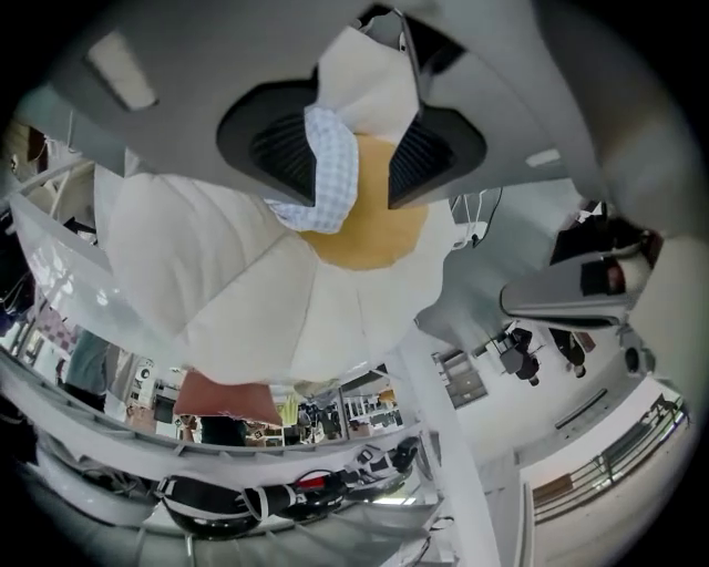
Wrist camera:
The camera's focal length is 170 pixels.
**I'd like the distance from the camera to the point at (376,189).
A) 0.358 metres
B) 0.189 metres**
A)

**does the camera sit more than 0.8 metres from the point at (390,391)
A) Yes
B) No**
A)

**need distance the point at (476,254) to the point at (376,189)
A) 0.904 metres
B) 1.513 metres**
A)

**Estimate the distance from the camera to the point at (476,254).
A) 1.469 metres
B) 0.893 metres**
B)

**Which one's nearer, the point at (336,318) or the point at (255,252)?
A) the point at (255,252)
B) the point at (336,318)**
A)

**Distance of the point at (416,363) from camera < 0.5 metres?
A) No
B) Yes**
A)

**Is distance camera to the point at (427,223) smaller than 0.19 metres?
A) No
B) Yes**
A)

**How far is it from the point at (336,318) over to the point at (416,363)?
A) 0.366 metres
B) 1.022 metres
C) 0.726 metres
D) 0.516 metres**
C)

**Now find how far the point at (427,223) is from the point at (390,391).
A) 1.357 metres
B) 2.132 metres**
A)

